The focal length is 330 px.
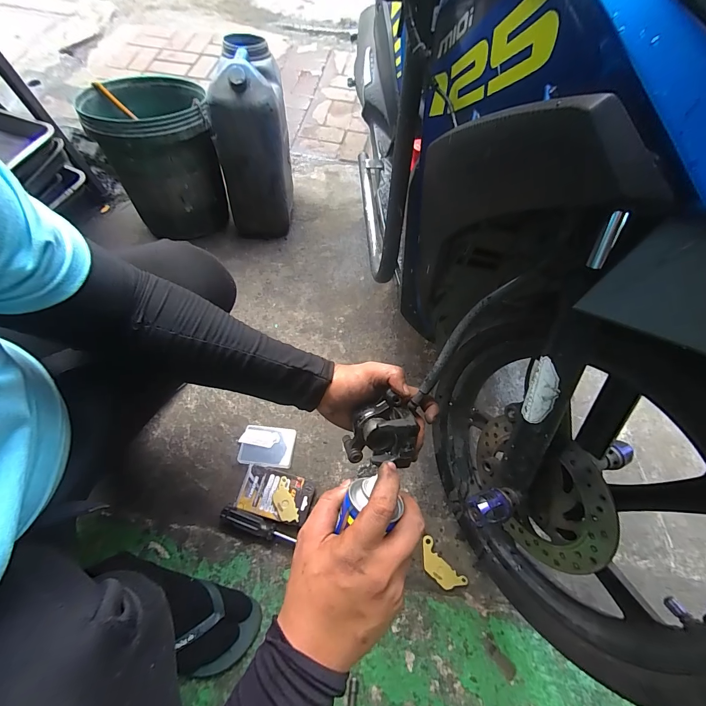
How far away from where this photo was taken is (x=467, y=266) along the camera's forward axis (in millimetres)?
509

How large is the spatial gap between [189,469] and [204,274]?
0.41 metres

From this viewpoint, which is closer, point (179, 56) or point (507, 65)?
point (507, 65)

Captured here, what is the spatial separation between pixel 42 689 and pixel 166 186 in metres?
1.02

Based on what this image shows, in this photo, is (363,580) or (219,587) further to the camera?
(219,587)

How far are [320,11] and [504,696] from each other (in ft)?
10.24

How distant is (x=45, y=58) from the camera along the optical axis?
175.7 cm

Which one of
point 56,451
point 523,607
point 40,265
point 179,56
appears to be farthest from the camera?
point 179,56

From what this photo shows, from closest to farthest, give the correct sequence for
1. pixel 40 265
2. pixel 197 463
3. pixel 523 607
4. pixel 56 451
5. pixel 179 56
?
1. pixel 40 265
2. pixel 56 451
3. pixel 523 607
4. pixel 197 463
5. pixel 179 56

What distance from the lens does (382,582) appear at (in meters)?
0.25

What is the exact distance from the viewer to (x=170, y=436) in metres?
0.69

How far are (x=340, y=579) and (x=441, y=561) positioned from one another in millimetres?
432

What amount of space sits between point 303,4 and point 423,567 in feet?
9.68

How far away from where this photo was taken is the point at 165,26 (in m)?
1.98

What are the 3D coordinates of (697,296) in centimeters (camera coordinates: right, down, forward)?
(22.4, -3.7, 21.6)

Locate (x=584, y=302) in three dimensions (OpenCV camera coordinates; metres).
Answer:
(0.188, -0.041, 0.270)

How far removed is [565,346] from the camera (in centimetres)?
30.9

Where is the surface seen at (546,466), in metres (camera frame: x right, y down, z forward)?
(0.225, 0.131, 0.386)

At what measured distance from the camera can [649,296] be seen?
23.6 centimetres

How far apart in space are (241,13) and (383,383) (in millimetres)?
2702

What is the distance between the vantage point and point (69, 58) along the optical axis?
1759 mm

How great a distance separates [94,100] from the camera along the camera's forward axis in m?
0.87

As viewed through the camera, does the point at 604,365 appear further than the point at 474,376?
No
